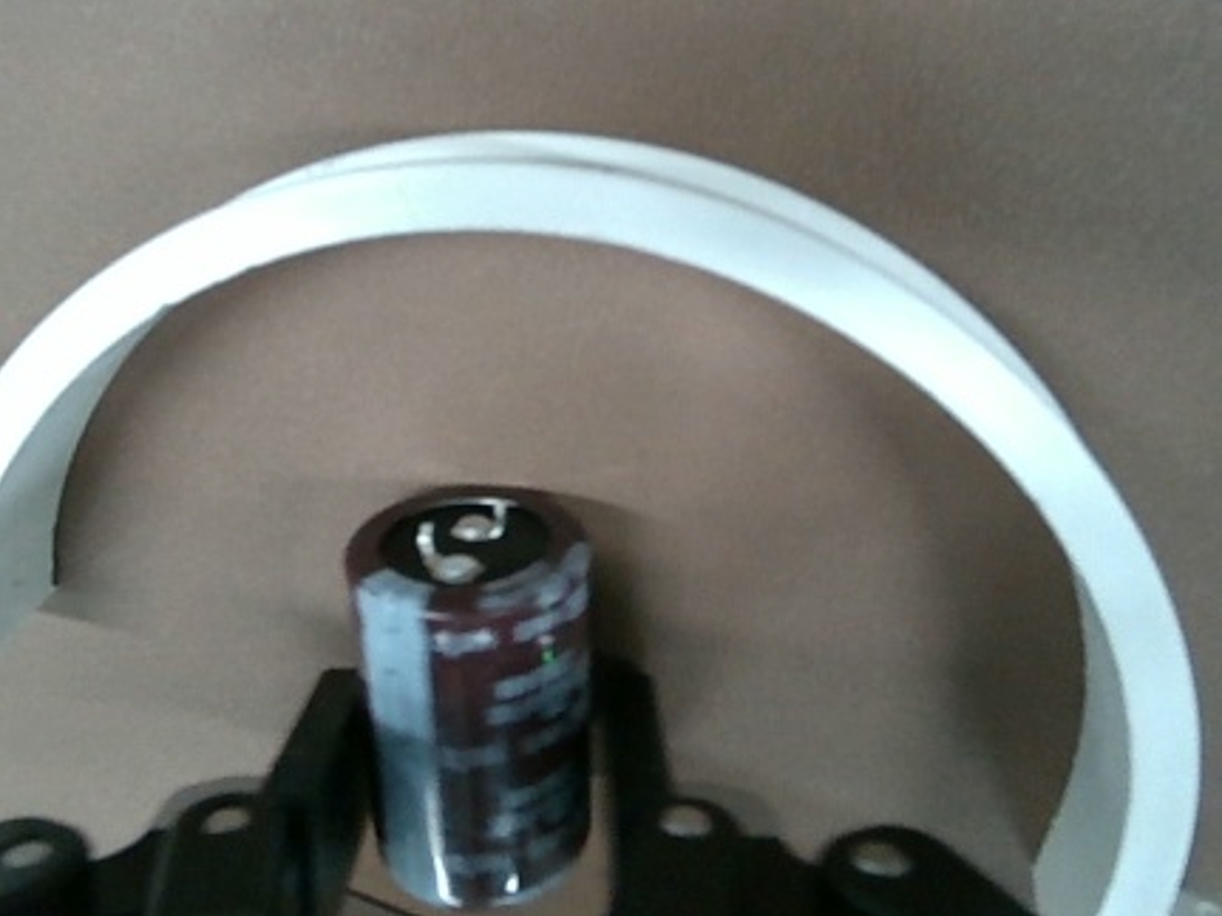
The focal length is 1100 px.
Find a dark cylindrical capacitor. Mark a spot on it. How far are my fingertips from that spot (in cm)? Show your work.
Where the fingertips would meet: pixel (481, 773), depth ≈ 16.4 cm
Dark cylindrical capacitor: pixel (477, 662), depth ≈ 12.8 cm
Ahead = object depth - fingertip depth = 12.8 - 16.4 = -3.6 cm
Right of the fingertips ≈ 0.2 cm
Down from the fingertips ≈ -2.7 cm
Total distance = sqrt(ahead^2 + right^2 + down^2) = sqrt((-3.6)^2 + 0.2^2 + (-2.7)^2) = 4.5 cm
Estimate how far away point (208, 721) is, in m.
0.172
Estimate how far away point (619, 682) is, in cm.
15.6
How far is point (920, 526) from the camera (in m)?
0.141
